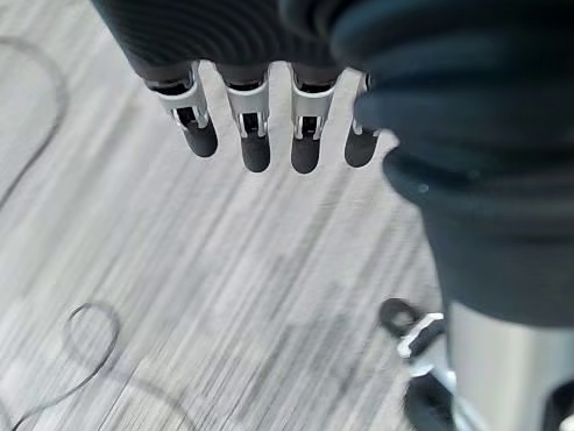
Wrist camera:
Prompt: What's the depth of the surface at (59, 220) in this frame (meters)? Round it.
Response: Roughly 0.65 m.

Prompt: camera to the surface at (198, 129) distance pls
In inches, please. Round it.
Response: Roughly 7 in.

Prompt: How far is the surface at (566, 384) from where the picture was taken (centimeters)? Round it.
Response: Roughly 13 cm.

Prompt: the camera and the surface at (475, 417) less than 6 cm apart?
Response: No.

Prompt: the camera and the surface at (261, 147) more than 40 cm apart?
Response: No.

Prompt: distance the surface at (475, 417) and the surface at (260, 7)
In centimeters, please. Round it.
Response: Roughly 17 cm.

